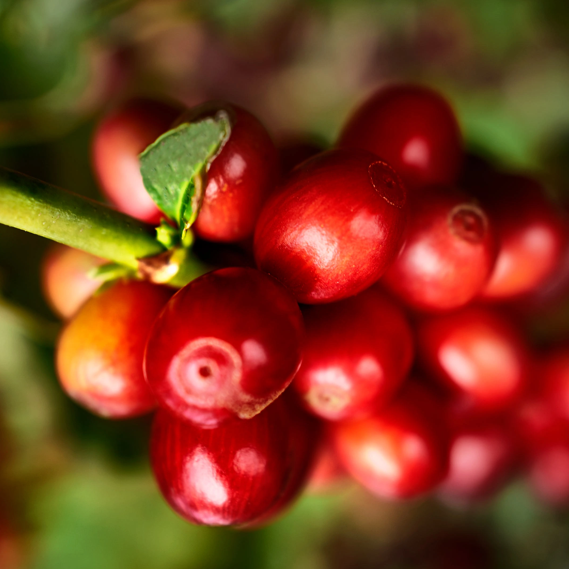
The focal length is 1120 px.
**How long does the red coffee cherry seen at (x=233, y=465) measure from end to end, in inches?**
0.6 inches

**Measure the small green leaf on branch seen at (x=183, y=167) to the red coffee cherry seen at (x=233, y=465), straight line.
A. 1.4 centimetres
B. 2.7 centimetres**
B

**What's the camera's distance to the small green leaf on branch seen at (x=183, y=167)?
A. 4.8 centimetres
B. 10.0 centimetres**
B

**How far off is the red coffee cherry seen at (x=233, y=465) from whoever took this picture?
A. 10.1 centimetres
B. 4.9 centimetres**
A

